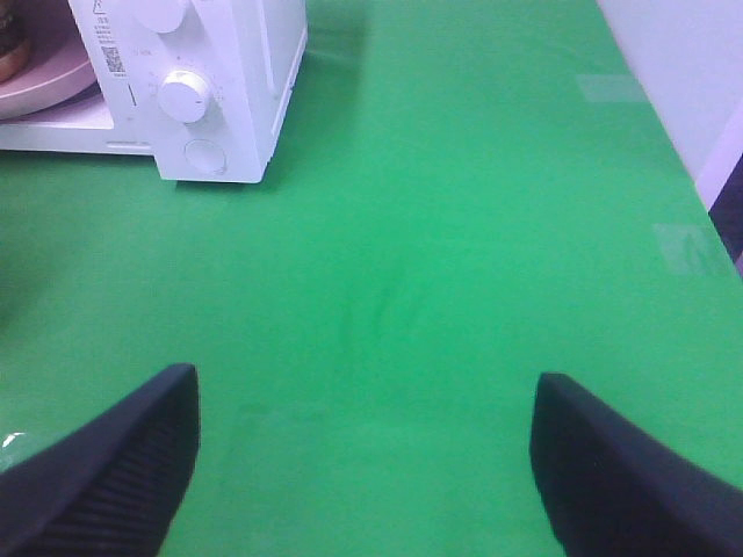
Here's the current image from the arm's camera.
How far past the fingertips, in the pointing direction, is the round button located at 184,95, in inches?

14.0 in

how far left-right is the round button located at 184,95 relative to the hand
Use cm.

left by 13.4 cm

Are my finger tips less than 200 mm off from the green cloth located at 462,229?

no

